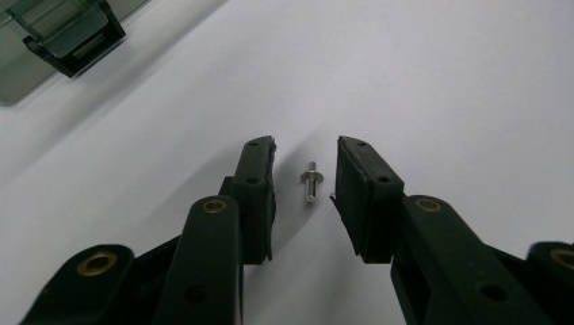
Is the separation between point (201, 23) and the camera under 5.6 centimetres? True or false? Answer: false
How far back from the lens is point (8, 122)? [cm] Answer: 10.8 centimetres, roughly.
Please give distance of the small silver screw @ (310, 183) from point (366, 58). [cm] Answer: The distance is about 6.5 centimetres.
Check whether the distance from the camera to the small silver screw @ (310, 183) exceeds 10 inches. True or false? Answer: false
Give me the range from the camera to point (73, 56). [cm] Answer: Maybe 10.5 centimetres.
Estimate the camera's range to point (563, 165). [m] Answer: It's about 0.145 metres away.
